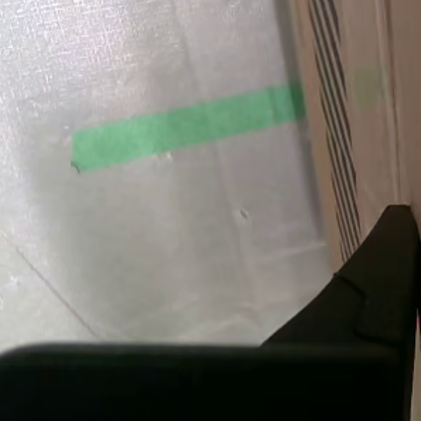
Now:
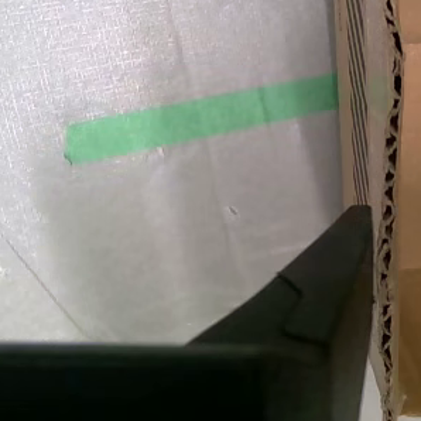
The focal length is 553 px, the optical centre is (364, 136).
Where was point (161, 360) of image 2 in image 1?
on the gripper
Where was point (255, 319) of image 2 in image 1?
on the gripper
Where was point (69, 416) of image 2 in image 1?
on the gripper
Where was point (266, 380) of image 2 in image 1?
on the gripper
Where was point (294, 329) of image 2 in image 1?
on the gripper
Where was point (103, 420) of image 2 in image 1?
on the gripper
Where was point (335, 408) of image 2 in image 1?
on the gripper
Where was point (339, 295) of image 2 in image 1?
on the gripper
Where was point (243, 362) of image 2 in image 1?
on the gripper
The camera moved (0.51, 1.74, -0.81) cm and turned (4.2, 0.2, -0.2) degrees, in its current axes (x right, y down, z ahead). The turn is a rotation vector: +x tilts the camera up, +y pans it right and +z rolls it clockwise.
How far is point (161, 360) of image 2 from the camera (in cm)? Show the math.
Match in image 1: it moves with the camera, so can't triangulate
Estimated depth: about 3.3 cm
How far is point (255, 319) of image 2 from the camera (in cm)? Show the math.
Match in image 1: it moves with the camera, so can't triangulate
Estimated depth: about 6.1 cm
